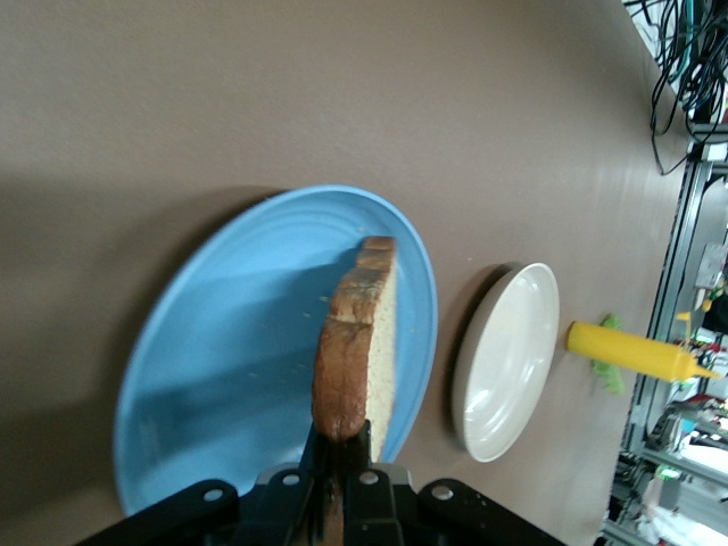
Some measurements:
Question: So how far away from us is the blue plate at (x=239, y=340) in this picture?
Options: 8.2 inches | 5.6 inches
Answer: 8.2 inches

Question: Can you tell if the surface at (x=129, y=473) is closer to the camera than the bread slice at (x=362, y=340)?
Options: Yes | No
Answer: No

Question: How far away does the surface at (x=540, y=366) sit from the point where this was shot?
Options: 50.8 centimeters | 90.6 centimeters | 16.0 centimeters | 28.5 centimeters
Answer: 50.8 centimeters

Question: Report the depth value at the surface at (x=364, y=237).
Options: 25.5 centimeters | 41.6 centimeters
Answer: 25.5 centimeters

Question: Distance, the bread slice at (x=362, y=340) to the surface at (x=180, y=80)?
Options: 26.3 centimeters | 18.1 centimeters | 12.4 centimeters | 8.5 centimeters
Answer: 12.4 centimeters

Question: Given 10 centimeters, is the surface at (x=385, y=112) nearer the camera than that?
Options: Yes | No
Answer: No

